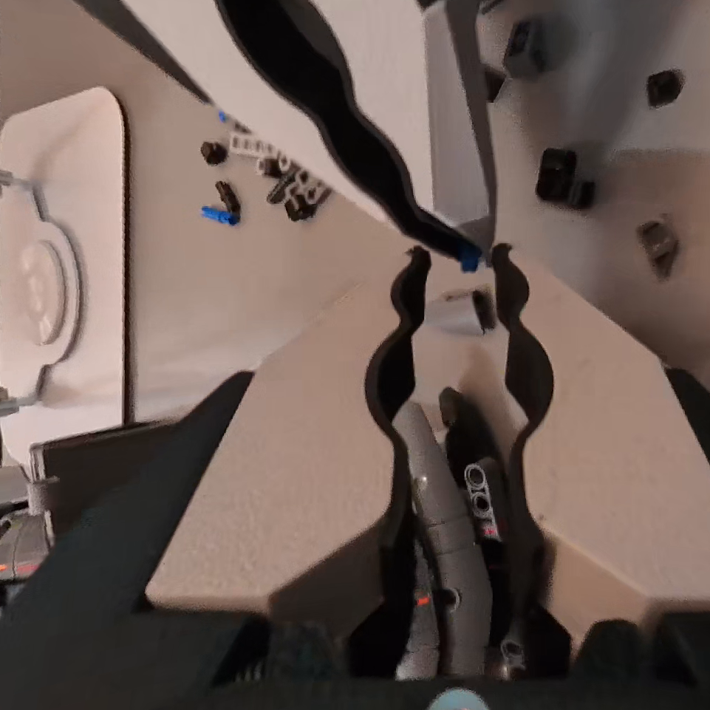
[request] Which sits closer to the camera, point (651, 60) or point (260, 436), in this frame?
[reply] point (260, 436)
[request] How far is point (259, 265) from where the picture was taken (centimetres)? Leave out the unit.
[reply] 26.6
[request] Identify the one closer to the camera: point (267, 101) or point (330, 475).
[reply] point (330, 475)
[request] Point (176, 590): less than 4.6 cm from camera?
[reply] No.
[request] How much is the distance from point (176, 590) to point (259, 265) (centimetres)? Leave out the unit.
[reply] 20.7
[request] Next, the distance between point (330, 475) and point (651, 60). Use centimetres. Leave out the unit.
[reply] 14.0
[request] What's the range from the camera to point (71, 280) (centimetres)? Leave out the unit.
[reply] 37.0
